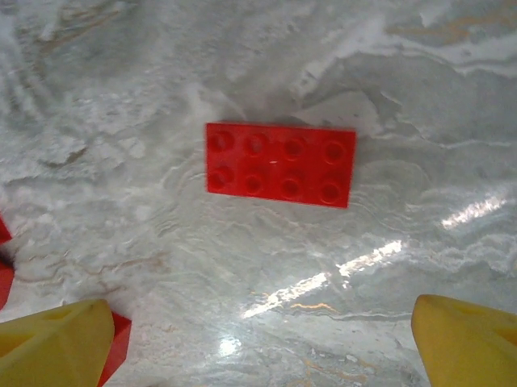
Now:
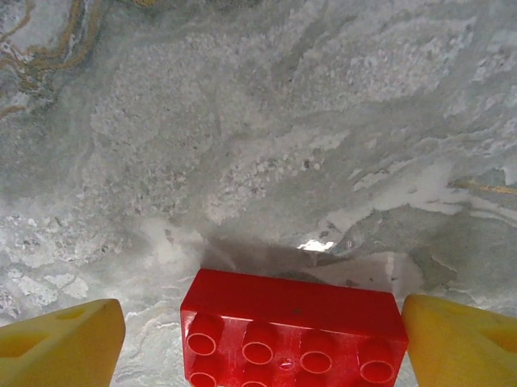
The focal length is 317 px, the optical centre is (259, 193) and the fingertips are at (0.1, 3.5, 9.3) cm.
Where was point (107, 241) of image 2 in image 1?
[161, 105]
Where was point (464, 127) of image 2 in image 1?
out of view
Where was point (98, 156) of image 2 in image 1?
[161, 39]
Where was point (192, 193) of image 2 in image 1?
[218, 59]
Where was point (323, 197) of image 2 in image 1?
[302, 53]
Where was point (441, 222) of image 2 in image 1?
[384, 63]
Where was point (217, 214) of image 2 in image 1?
[233, 74]
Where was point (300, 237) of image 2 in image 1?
[288, 86]
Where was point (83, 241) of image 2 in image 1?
[146, 107]
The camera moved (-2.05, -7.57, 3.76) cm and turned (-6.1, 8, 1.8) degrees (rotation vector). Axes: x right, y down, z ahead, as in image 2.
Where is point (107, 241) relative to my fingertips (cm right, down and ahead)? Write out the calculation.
In image 1: (161, 105)
Lens distortion: small
Corrected for the turn = (161, 105) rotated by (6.1, -8, -1.8) degrees = (102, 65)
Disparity in y = 65 - 241 = -176 px
Pixels from centre = 65 - 193 = -128 px
Depth = (focal length * move down - pixels from centre * move ahead) / disparity = (317 * (-7.57) - (-128) * 3.76) / (-176) = (-2399.69 - (-481.28)) / (-176) = -1918.41 / (-176) = 10.9 cm
Right of the camera = (x - centre x) * depth / focal length = (107 - 259) * 10.9 / 317 = -5.2 cm
Down from the camera = (y - centre y) * depth / focal length = (241 - 193) * 10.9 / 317 = 1.7 cm
From the fingertips = (right, down, depth) - fingertips = (-5.2, 1.7, 10.9) - (0.1, 3.5, 9.3) = (-5.3, -1.8, 1.6) cm
Between the fingers? no
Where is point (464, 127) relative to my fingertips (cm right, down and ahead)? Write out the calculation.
In image 1: out of view, so can't triangulate
Depth: about 7.8 cm
Right of the camera = (x - centre x) * depth / focal length = (464 - 259) * 7.8 / 317 = 5.0 cm
Down from the camera = (y - centre y) * depth / focal length = (127 - 193) * 7.8 / 317 = -1.6 cm
From the fingertips = (right, down, depth) - fingertips = (5.0, -1.6, 7.8) - (0.1, 3.5, 9.3) = (4.9, -5.1, -1.5) cm
Between the fingers? no
